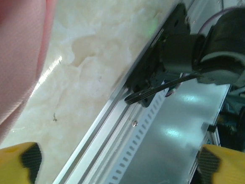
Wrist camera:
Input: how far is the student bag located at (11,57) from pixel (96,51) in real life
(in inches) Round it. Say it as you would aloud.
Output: Four inches.
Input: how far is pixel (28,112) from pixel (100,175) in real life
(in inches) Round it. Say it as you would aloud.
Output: Six inches.
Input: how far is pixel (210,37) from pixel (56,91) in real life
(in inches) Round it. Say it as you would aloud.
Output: Eight inches.
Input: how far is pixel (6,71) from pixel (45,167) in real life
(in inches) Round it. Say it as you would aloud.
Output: Four inches.
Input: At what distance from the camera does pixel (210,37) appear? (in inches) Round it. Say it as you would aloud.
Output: Eight inches.
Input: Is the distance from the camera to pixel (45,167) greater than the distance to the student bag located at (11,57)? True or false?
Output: True.
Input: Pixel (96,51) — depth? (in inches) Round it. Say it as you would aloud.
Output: Eight inches.
